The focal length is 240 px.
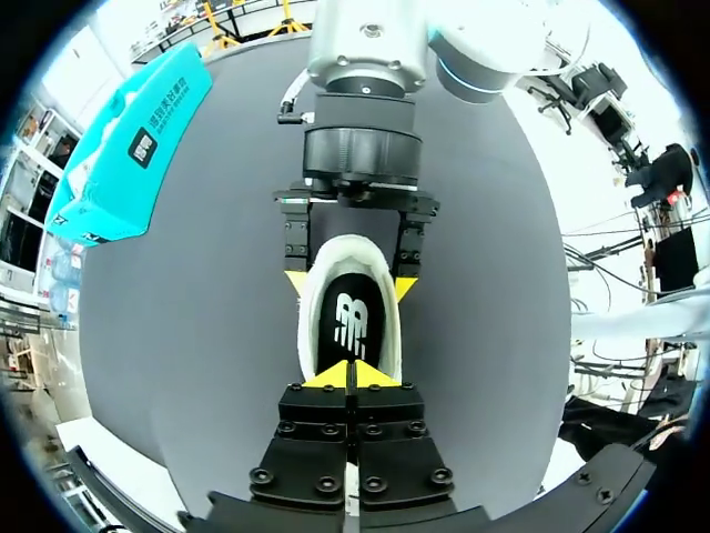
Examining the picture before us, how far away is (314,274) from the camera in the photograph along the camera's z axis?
179 mm

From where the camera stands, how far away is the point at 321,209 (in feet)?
0.91

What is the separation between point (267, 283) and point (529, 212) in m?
0.39

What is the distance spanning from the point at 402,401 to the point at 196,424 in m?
0.32

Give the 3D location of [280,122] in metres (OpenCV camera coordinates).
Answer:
(-0.060, -0.123, 0.157)

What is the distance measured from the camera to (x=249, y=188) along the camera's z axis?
0.28 meters

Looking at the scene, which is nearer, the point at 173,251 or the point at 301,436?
the point at 301,436

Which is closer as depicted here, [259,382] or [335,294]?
[335,294]

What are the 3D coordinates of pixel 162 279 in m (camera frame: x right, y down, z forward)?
(-0.275, 0.010, 0.257)

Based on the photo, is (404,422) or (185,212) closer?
(404,422)

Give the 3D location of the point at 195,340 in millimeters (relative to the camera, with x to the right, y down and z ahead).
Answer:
(-201, 87, 243)

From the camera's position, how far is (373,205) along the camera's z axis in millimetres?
169

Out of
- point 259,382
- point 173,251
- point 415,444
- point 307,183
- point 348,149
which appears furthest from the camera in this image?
point 173,251

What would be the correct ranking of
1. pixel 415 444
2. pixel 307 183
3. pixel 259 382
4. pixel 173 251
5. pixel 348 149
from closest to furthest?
pixel 415 444 < pixel 348 149 < pixel 307 183 < pixel 259 382 < pixel 173 251

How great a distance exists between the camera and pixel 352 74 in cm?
11.4

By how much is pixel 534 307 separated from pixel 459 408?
171 mm

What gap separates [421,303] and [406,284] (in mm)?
62

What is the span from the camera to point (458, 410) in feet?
0.75

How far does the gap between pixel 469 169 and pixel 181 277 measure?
1.439 ft

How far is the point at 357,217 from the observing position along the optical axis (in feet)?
0.90

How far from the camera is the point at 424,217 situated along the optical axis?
178mm

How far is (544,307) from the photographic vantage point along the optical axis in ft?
0.83
